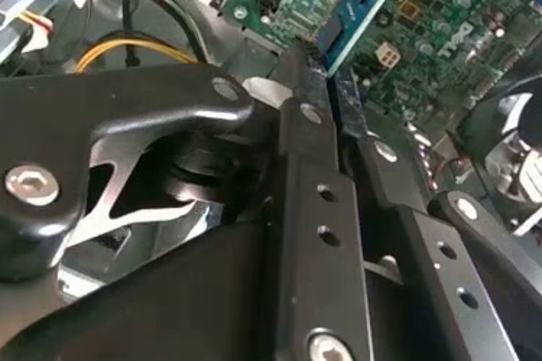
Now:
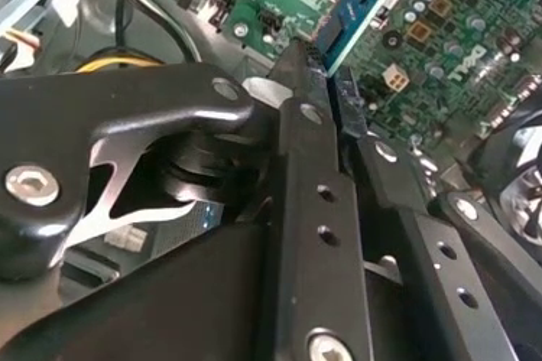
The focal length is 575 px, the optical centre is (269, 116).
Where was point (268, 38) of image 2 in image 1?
[265, 19]
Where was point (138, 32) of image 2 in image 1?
[144, 16]
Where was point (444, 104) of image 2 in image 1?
[435, 80]
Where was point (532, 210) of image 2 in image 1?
[515, 172]
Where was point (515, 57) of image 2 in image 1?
[500, 32]
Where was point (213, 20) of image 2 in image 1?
[214, 4]
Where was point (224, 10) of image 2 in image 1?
out of view
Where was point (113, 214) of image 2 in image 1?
on the gripper
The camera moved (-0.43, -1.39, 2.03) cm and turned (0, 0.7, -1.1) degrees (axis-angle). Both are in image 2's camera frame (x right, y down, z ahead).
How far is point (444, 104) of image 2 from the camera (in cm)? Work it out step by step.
Match in image 1: (435, 80)
Lens distortion: small
Corrected for the turn = (435, 80) rotated by (0, -0.7, 1.1) degrees = (428, 83)
Shift in y = 83 - 104 = -21 px
Pixels from centre = 83 - 116 = -33 px
Depth = (focal length * move down - pixels from centre * move ahead) / shift = (575 * (-1.39) - (-33) * 2.03) / (-21) = (-799.25 - (-66.99)) / (-21) = -732.26 / (-21) = 34.9 cm
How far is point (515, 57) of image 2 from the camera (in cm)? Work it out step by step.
Match in image 1: (500, 32)
Lens distortion: small
Corrected for the turn = (500, 32) rotated by (0, -0.7, 1.1) degrees = (493, 37)
Shift in x = 493 - 515 = -22 px
Pixels from centre = 493 - 269 = 224 px
Depth = (focal length * move right - pixels from centre * move ahead) / shift = (575 * (-0.43) - 224 * 2.03) / (-22) = (-247.25 - 454.72) / (-22) = -701.97 / (-22) = 31.9 cm
